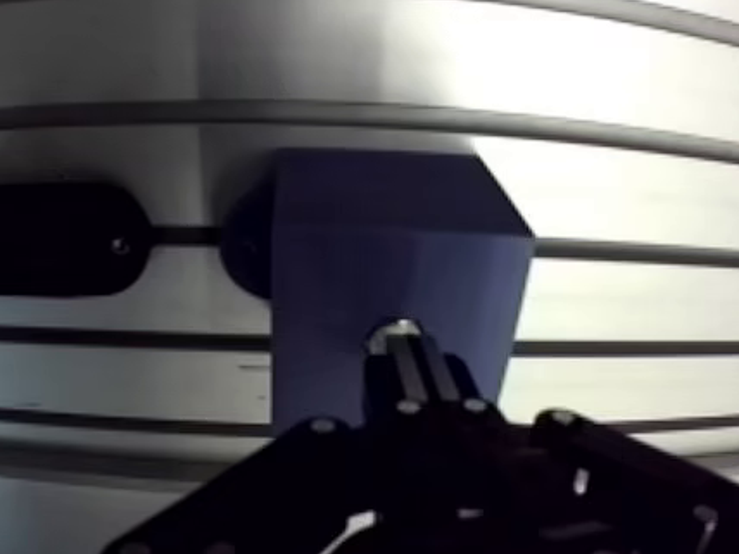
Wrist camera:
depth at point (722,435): 337 millimetres
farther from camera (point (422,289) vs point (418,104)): Point (418,104)
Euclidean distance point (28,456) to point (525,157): 277 millimetres
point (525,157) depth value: 247 millimetres
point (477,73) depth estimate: 229 millimetres
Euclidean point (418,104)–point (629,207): 100 millimetres
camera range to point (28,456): 300 millimetres
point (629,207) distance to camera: 261 millimetres
